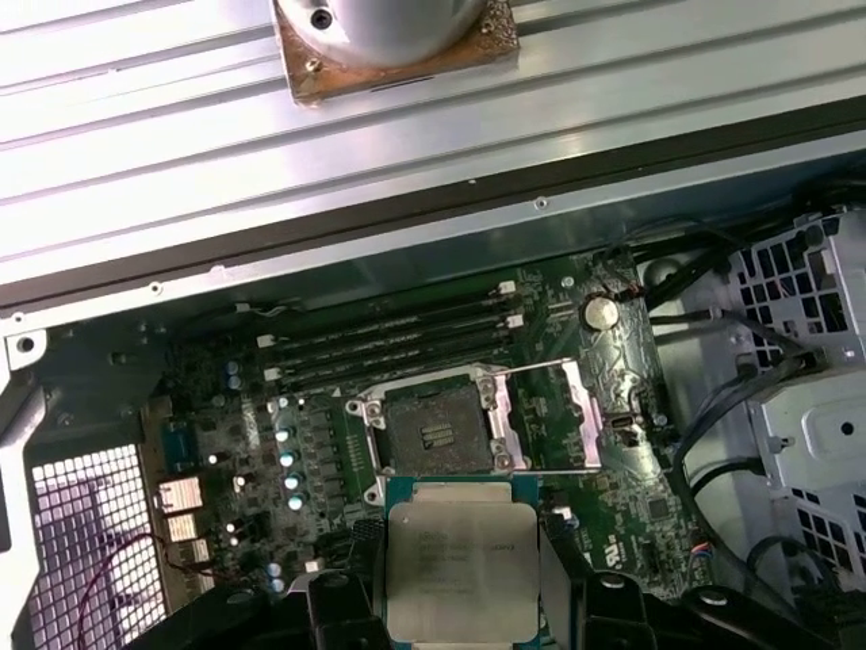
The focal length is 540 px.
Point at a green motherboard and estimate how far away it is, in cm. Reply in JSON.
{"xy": [302, 406], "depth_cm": 32.9}
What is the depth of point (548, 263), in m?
0.334
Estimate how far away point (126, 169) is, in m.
0.363
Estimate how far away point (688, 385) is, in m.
0.342
